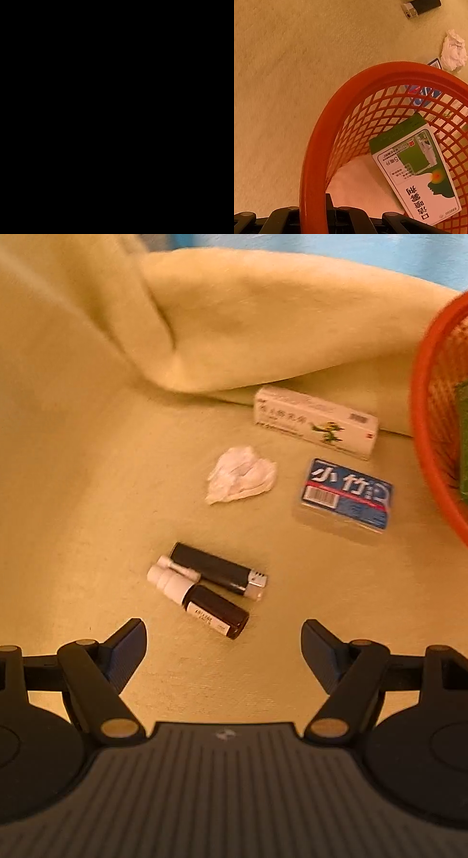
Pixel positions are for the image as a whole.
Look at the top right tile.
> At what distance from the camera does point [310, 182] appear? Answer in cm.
Approx. 8.7 centimetres.
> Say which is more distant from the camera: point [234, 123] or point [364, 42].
Point [364, 42].
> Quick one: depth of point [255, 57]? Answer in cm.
Approx. 20.9 centimetres.
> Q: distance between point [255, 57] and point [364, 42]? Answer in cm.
Approx. 14.0 centimetres.
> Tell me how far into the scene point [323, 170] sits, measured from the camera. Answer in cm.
Approx. 9.1 centimetres.
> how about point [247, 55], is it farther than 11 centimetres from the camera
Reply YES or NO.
YES.
